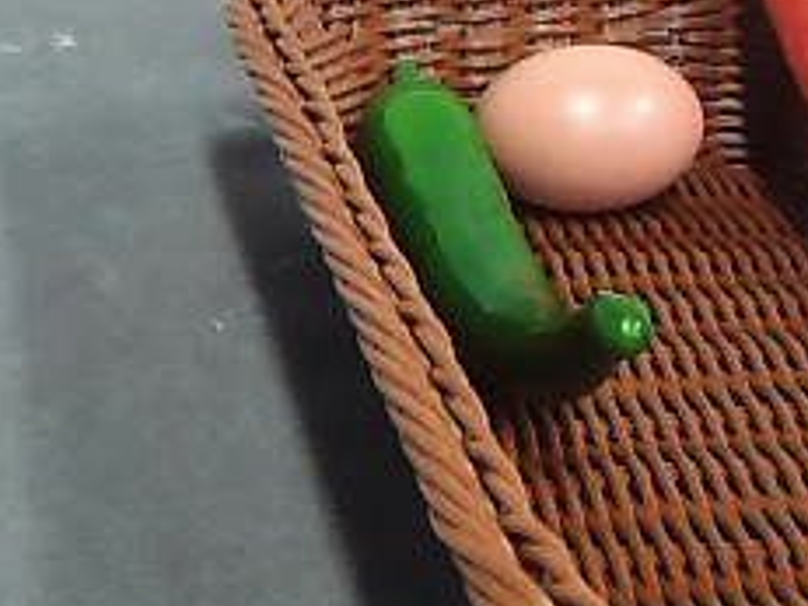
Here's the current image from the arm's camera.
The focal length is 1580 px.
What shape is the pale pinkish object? It is a smooth oval, like an egg.
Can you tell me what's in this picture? A brown woven basket on a grey surface holds a curved green vegetable-like object and a pinkish egg-like object, with part of something red at the top right corner.
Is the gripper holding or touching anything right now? Nothing that can be seen
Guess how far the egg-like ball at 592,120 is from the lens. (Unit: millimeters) 411 millimetres
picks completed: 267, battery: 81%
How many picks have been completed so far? 267 picks
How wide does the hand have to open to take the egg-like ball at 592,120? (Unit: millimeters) 59 millimetres
